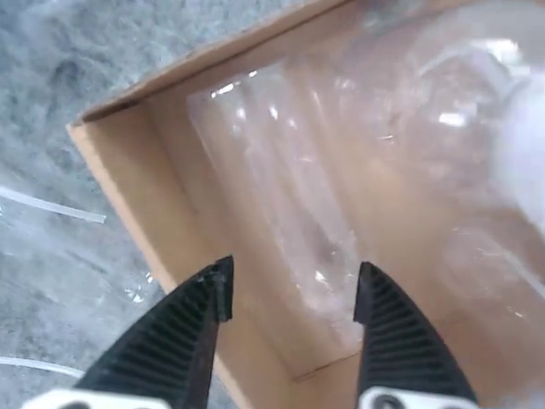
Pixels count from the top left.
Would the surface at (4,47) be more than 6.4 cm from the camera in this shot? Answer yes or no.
Yes.

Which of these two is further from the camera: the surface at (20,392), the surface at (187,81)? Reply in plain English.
The surface at (20,392) is the farther one.

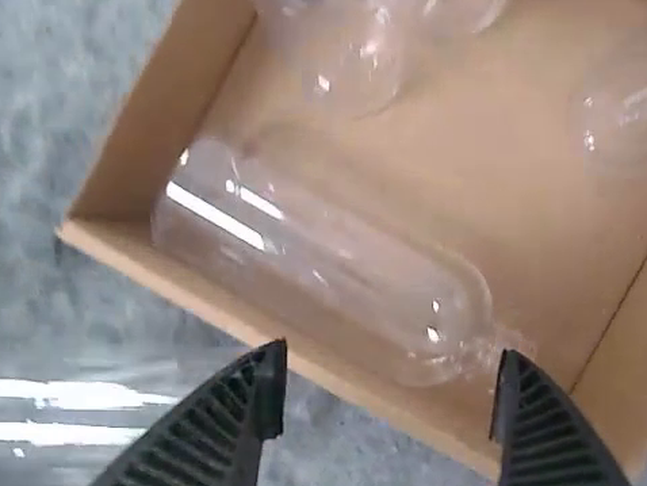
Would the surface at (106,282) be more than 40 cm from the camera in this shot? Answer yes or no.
No.

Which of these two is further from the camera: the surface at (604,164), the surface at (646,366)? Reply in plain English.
The surface at (604,164) is the farther one.

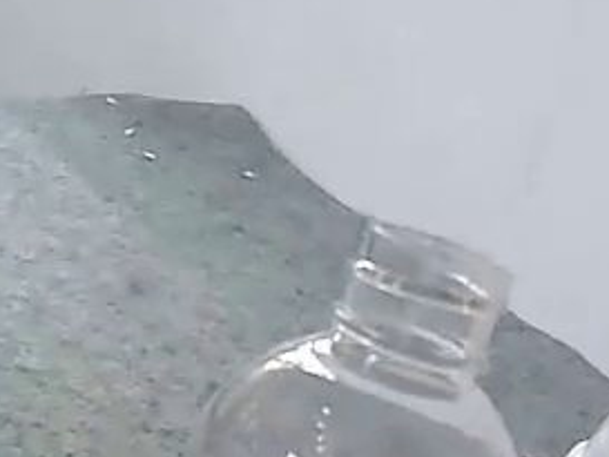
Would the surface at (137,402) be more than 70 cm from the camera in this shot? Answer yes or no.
No.

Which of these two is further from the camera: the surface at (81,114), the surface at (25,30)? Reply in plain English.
The surface at (25,30) is the farther one.

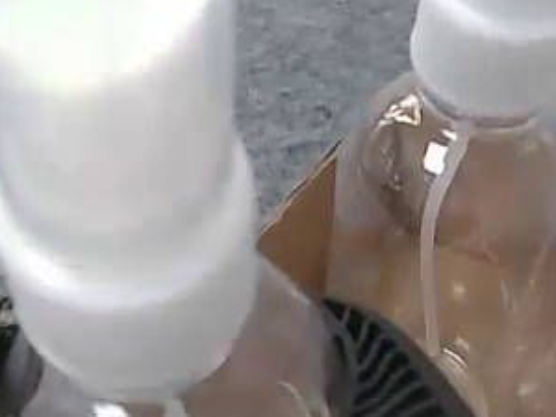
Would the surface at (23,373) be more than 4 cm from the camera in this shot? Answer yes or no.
Yes.

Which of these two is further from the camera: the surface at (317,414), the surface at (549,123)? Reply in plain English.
The surface at (549,123) is the farther one.

